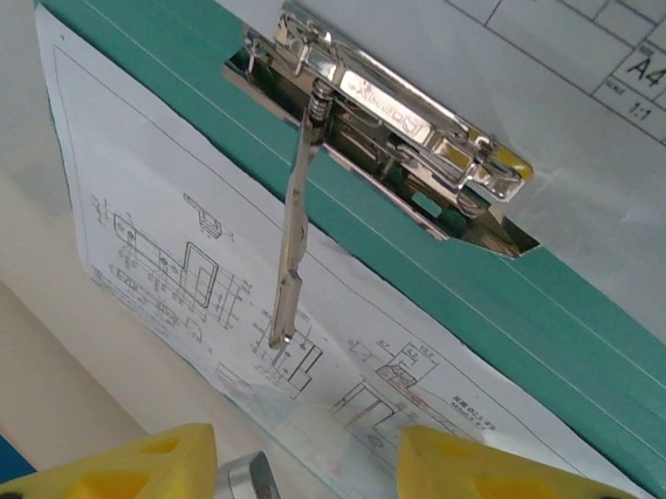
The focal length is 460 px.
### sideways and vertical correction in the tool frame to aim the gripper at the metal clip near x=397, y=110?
right: 0.022m, up: 0.059m

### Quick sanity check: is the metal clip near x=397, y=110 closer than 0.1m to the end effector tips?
yep

